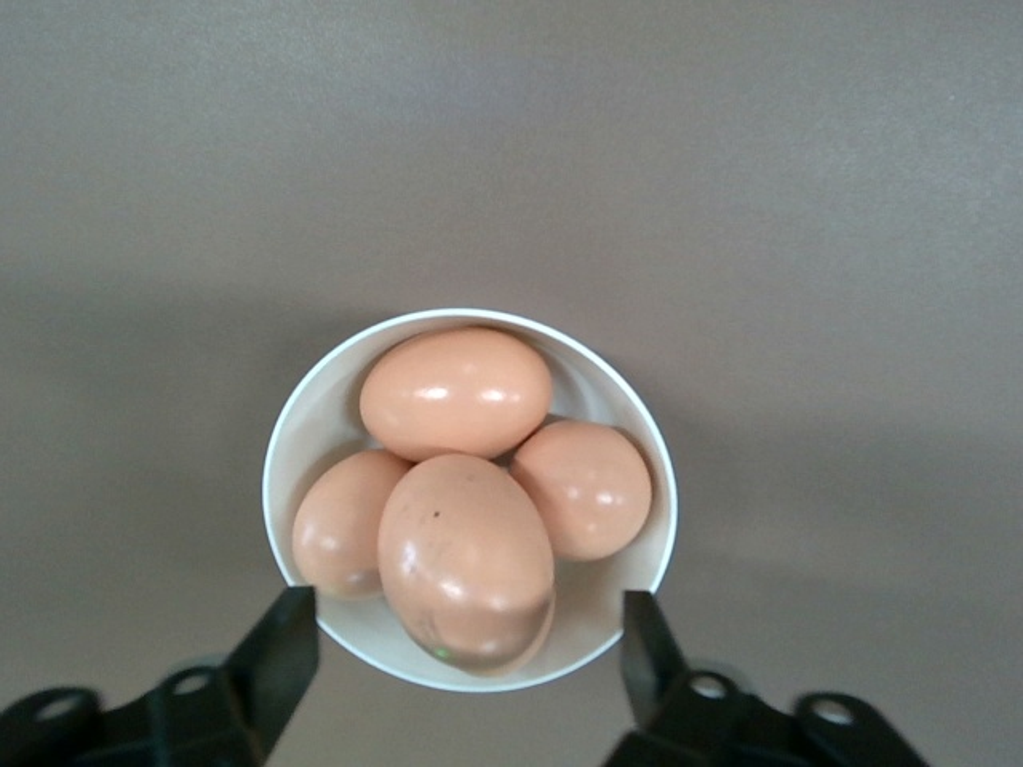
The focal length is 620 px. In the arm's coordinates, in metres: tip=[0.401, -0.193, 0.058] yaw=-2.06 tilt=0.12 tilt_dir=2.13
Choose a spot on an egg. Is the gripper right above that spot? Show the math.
Egg: at (465, 558)
Spot straight below the gripper: (474, 611)
Gap right in the picture ≈ 0.001 m
Gap up in the picture ≈ 0.023 m
Picture right, in the arm's axes = (cos(yaw), sin(yaw)) = (cos(-2.06), sin(-2.06)) = (-0.470, -0.883)
Picture up, in the arm's axes = (-sin(yaw), cos(yaw)) = (0.883, -0.470)
Move = gap right × picture right + gap up × picture up = 0.001 × (-0.470, -0.883) + 0.023 × (0.883, -0.470) = (0.020, -0.012) m
Target = tip + move = (0.401, -0.193) + (0.020, -0.012) = (0.421, -0.205) m
Distance to move = √(0.020² + (-0.012)²) = 0.023 m
Lined up (within 0.02 m)? 0.023 ≥ 0.02, so no
